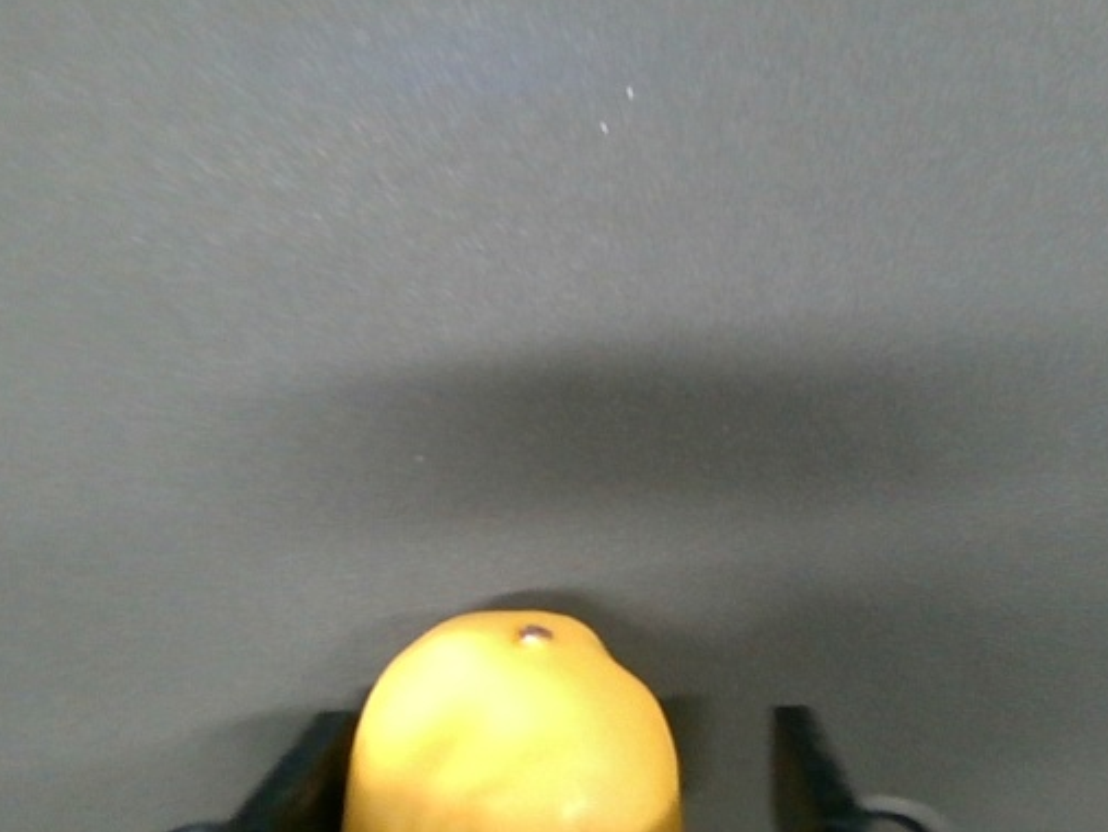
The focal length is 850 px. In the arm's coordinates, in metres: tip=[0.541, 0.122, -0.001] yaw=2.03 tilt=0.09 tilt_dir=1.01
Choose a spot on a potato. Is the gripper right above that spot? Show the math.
Potato: pixel (520, 798)
Where the gripper would land: (568, 776)
Gap right in the picture ≈ -0.006 m
Gap up in the picture ≈ 0.021 m (as if seen from straight overhead; perspective puts the point's pixel below the landing spot)
Picture right, in the arm's axes = (cos(yaw), sin(yaw)) = (cos(2.03), sin(2.03)) = (-0.443, 0.896)
Picture up, in the arm's axes = (-sin(yaw), cos(yaw)) = (-0.896, -0.443)
Move = gap right · picture right + gap up · picture up = -0.006 · (-0.443, 0.896) + 0.021 · (-0.896, -0.443) = (-0.016, -0.015) m
New position = tip + move = (0.541, 0.122) + (-0.016, -0.015) = (0.525, 0.107) m
Length of the move = √((-0.016)² + (-0.015)²) = 0.022 m
Lined up (within 0.02 m)? 0.022 ≥ 0.02, so no
